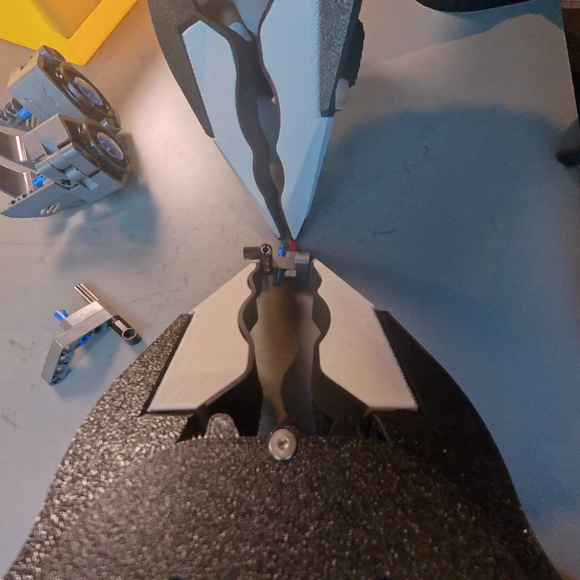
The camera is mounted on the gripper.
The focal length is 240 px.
Operator: The spot at pixel (x=262, y=197) is how far from the camera?
Robot: 136 millimeters
Operator: The spot at pixel (x=70, y=404) is how far from the camera?
Robot: 138 millimeters
Operator: The spot at pixel (x=513, y=355) is how far from the camera?
Robot: 138 millimeters
Operator: The spot at pixel (x=373, y=195) is how far from the camera?
Robot: 165 millimeters
Operator: The spot at pixel (x=536, y=275) is how far from the camera?
Robot: 148 millimeters
Operator: The spot at pixel (x=517, y=209) is how far from the camera?
Robot: 159 millimeters
